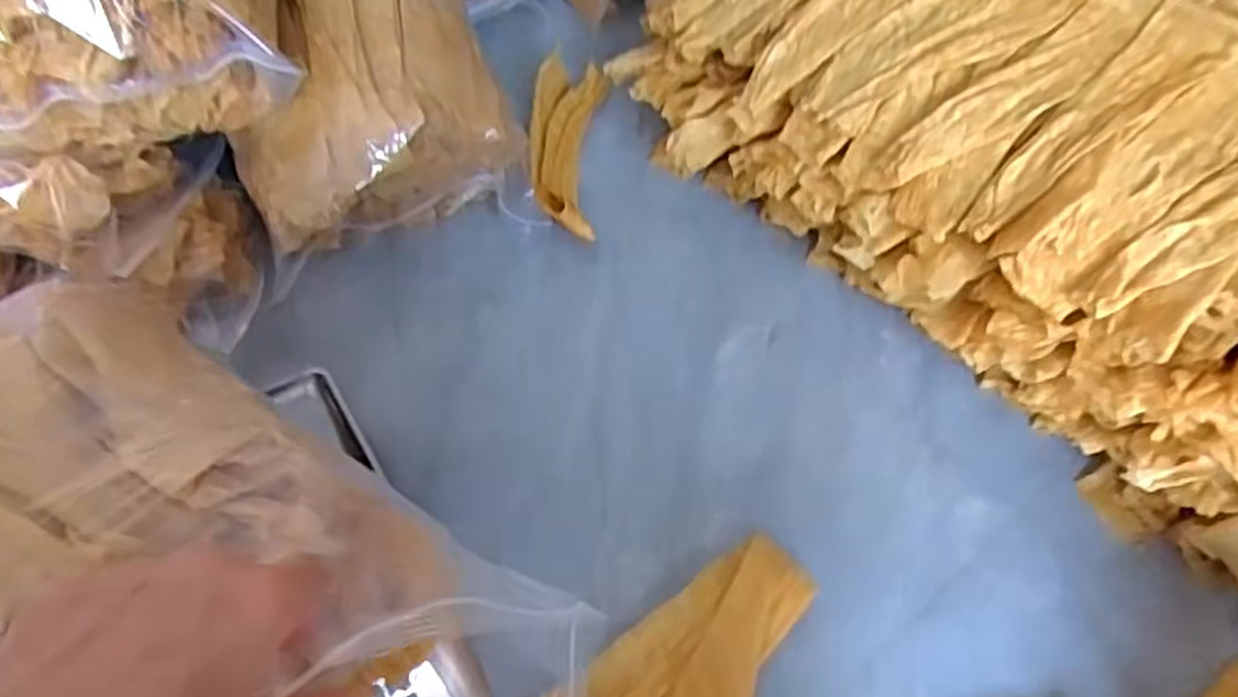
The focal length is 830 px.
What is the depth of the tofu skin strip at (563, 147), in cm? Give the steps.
Edges: (593, 63), (575, 236)
Physical size ≈ 23.2 cm
Apparent size = √((593 - 575)² + (236 - 63)²) = 174 px
Distance = focal length · physical size / apparent size = 830 · 23.2 / 174 = 110.7 cm
